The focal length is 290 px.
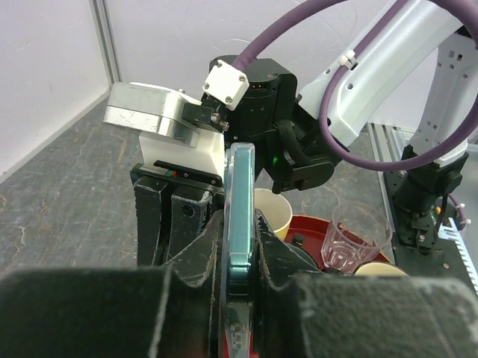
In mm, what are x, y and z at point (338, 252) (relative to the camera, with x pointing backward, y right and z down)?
(-432, 141, 108)

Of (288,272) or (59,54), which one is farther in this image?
(59,54)

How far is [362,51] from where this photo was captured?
0.861 ft

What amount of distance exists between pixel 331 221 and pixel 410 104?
0.48 m

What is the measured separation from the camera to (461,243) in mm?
510

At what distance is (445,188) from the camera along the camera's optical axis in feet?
1.53

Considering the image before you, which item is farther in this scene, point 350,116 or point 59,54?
point 59,54

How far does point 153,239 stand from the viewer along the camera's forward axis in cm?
18.8

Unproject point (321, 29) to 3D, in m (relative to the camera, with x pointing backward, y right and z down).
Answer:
(-0.662, 0.178, -0.344)

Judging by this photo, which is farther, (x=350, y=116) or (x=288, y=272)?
(x=350, y=116)

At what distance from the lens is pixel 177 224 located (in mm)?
181

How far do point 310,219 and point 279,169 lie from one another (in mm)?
236

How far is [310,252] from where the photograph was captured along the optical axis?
1.525 ft

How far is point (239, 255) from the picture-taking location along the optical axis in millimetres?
95

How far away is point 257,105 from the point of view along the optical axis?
0.22 meters

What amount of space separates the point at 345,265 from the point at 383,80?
0.889 feet

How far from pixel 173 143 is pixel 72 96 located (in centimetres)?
66.8
